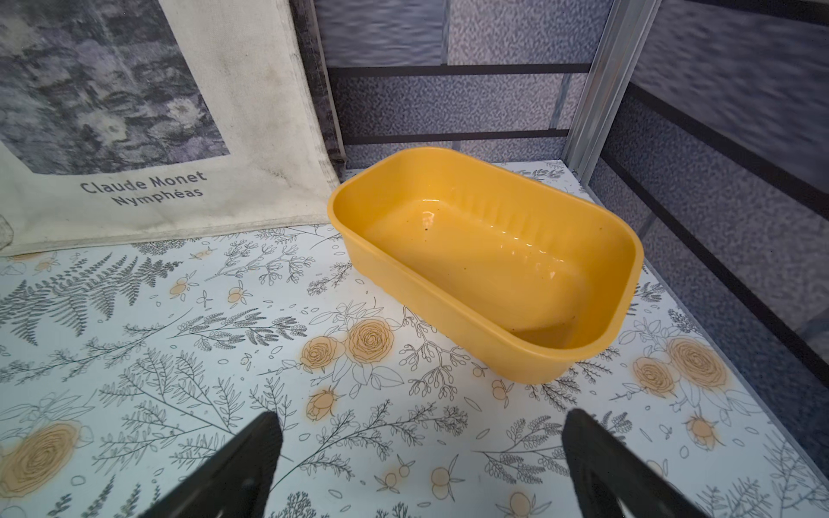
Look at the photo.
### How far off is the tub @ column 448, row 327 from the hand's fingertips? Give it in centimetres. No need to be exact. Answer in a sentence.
Right now, the tub is 13 cm from the gripper tips.

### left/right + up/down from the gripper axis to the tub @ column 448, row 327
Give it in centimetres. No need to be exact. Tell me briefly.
Shift 2 cm to the right and 5 cm down.

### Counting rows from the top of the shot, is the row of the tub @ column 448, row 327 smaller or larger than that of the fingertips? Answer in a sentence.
The row number is smaller for the tub @ column 448, row 327.

